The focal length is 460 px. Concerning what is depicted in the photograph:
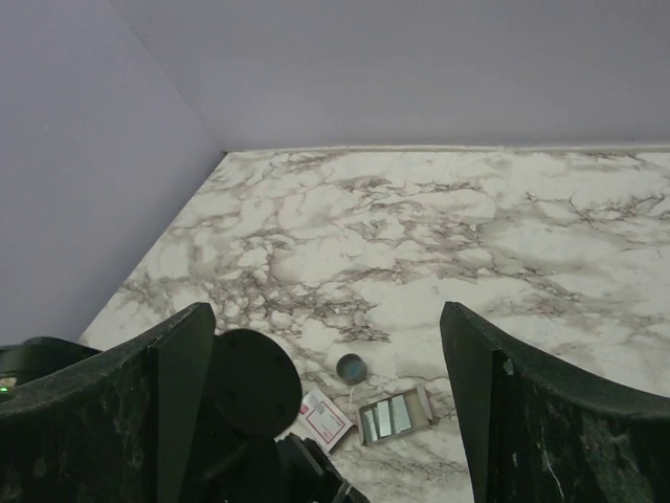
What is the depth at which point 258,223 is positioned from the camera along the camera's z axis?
2.549 feet

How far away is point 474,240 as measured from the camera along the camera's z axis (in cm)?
56.7

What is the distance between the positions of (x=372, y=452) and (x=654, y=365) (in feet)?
0.899

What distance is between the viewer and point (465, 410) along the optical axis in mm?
120

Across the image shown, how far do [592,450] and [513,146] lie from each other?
65.5cm

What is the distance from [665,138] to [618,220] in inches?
5.41

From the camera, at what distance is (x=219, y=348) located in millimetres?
218

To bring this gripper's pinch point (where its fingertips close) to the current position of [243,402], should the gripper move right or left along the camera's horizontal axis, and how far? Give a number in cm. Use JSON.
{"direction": "left", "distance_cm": 4.0}

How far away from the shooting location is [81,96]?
783 millimetres

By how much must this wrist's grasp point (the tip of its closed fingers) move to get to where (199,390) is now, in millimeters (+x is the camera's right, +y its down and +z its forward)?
(-38, 21, -16)

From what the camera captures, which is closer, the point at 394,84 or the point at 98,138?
the point at 394,84

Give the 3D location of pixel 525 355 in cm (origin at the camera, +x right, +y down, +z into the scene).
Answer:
(4.0, 2.2, 9.5)

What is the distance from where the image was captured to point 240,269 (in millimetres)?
719

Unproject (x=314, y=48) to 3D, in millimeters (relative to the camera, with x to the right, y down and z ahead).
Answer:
(-30, -304, 682)

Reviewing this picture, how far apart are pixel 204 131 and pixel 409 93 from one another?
509 millimetres

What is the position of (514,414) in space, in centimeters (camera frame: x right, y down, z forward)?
(3.4, 3.1, 8.5)

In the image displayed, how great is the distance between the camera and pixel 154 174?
35.80 inches

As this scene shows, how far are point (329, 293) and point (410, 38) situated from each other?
354 millimetres

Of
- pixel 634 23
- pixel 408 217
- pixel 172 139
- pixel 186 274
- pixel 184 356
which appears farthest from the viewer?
pixel 172 139

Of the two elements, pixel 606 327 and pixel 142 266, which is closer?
pixel 606 327

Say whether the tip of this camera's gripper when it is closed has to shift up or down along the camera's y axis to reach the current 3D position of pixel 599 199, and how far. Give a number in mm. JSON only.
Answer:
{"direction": "up", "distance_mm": 81}

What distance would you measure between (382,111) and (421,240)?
0.789 ft

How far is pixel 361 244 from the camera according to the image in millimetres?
643

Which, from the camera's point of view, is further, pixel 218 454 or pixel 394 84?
pixel 394 84

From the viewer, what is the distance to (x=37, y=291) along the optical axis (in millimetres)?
764

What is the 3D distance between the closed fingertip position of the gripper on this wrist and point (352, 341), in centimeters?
40.8

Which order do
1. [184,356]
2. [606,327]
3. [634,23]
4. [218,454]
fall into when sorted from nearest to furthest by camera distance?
[184,356] → [218,454] → [606,327] → [634,23]
